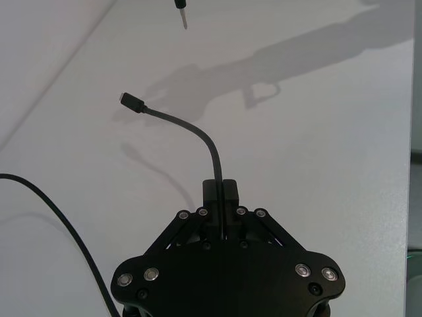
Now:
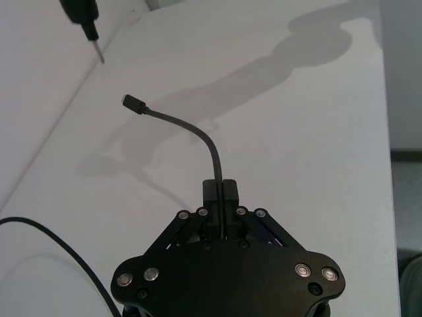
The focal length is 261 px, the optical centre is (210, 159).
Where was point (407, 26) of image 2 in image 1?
out of view
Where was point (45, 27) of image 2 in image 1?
out of view
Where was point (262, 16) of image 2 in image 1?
out of view
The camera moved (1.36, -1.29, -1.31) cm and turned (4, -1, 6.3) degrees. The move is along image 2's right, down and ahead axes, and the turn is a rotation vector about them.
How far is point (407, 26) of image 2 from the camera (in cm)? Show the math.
Match in image 1: out of view, so can't triangulate
Depth ≈ 61.9 cm
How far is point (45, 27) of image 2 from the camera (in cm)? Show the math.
Match in image 1: out of view, so can't triangulate
Depth ≈ 49.6 cm
